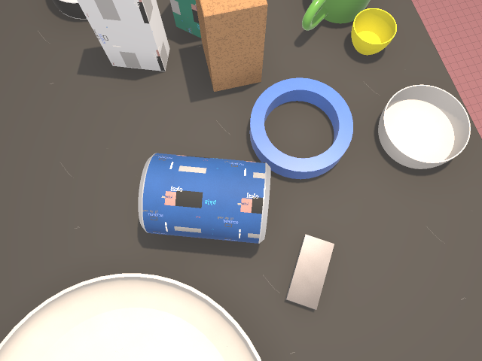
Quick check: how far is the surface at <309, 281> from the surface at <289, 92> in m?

0.19

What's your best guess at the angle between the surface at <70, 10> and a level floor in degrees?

90

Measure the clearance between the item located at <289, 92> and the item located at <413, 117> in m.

0.03

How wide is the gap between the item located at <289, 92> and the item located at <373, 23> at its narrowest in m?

0.06

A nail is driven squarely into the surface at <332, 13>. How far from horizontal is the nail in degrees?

7

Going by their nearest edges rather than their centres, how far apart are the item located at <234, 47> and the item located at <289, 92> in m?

0.02

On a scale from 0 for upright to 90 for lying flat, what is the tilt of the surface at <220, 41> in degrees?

0

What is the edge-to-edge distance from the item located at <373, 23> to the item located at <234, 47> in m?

0.11

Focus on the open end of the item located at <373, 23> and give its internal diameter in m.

0.04

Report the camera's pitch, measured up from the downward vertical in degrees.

17

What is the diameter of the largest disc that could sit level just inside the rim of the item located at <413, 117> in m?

0.08

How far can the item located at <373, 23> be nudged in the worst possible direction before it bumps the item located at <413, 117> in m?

0.05

